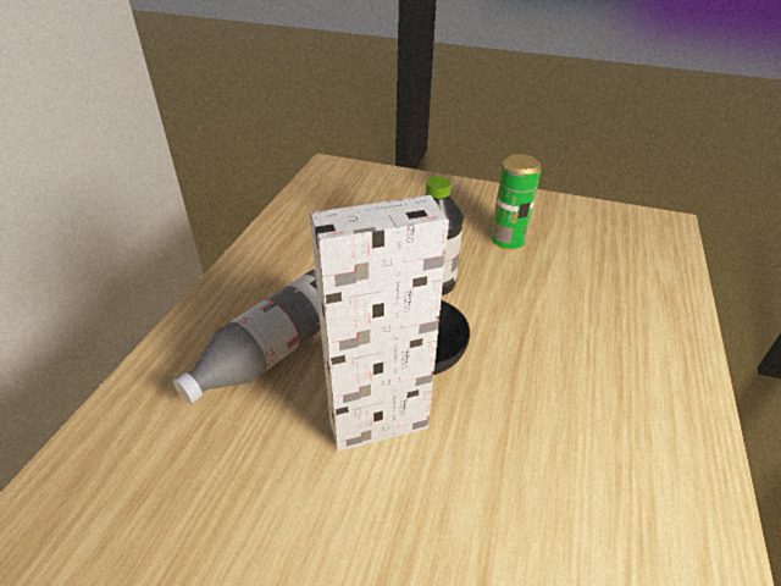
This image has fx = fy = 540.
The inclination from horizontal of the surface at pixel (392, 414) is 90°.
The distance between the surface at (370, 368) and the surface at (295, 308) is 17.0 centimeters.
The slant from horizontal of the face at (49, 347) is 90°.
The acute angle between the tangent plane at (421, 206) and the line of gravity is 90°.
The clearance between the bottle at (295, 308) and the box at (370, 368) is 8.9 centimeters.
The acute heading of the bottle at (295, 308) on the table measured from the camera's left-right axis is 50°.
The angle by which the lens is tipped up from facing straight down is 49°.
